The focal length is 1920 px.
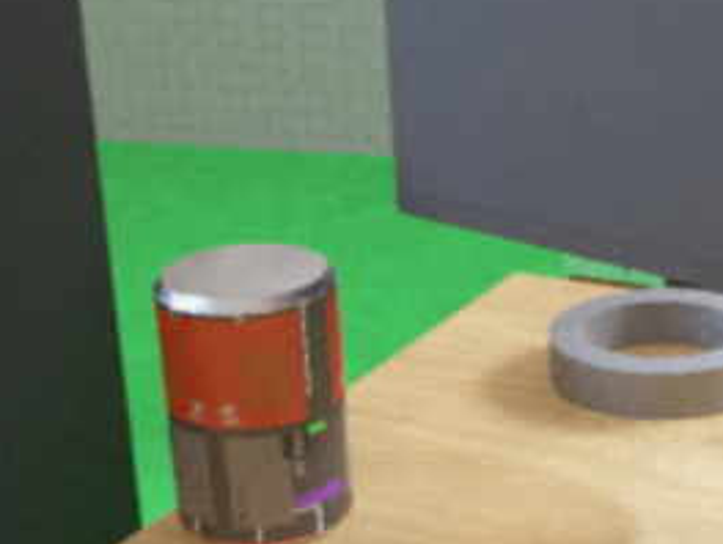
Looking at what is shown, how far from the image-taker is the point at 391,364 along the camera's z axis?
3.150 ft

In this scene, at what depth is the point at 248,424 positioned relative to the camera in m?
0.76

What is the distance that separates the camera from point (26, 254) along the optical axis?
1.18 metres

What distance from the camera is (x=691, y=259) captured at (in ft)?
2.37

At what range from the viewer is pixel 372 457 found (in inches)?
33.78

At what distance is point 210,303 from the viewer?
744 millimetres
